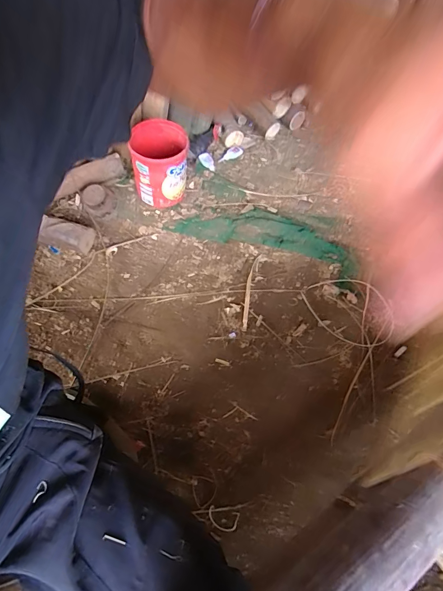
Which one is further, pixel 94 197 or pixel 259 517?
pixel 94 197

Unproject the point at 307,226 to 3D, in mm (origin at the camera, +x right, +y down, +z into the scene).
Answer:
(226, -180, 966)

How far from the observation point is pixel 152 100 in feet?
3.033

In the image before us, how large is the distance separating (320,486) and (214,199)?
0.739m

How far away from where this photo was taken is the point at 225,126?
109.7cm

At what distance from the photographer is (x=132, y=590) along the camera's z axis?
0.337 metres

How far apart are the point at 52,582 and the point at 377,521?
0.332m

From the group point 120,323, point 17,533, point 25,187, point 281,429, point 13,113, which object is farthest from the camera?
point 120,323

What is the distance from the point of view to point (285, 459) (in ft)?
2.217

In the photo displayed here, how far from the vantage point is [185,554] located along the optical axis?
37.2 cm

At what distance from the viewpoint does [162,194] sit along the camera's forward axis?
92.5 centimetres

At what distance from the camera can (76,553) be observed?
0.348 m

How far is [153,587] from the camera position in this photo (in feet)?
1.123

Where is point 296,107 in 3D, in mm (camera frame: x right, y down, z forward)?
(227, -566, 1134)

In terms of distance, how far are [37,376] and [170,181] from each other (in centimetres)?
61.4

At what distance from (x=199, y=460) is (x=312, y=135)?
1051 millimetres

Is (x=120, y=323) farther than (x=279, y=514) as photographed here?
Yes

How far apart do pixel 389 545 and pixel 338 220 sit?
804 mm

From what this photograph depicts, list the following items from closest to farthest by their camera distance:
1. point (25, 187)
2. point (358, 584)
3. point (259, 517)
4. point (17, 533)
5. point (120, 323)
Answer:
1. point (25, 187)
2. point (358, 584)
3. point (17, 533)
4. point (259, 517)
5. point (120, 323)

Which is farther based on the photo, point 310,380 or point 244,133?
point 244,133

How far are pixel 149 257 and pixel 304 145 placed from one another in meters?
0.642

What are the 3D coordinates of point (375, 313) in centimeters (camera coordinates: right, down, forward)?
(36.1, 4.5, 85.2)

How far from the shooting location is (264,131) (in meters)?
1.114
